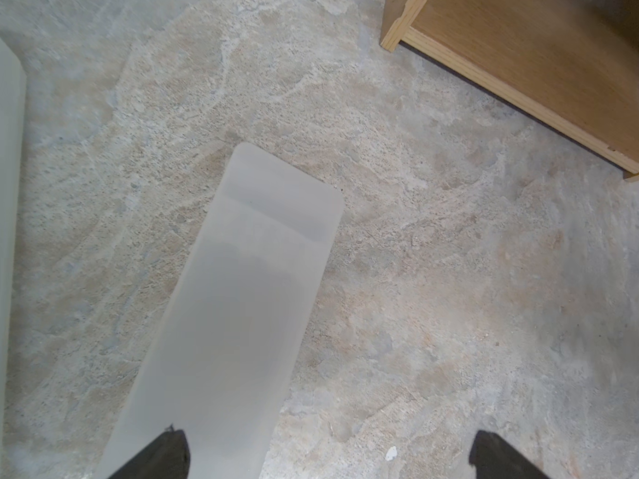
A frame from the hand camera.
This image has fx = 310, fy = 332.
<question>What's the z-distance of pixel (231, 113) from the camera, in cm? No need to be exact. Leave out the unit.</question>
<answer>19</answer>
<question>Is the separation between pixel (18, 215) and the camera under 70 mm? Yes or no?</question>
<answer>no</answer>
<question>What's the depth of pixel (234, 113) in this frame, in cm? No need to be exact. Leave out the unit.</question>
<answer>19</answer>
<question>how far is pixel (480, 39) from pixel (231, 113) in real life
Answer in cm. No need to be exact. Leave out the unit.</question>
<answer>20</answer>
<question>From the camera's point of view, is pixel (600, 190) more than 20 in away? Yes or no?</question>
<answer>no</answer>
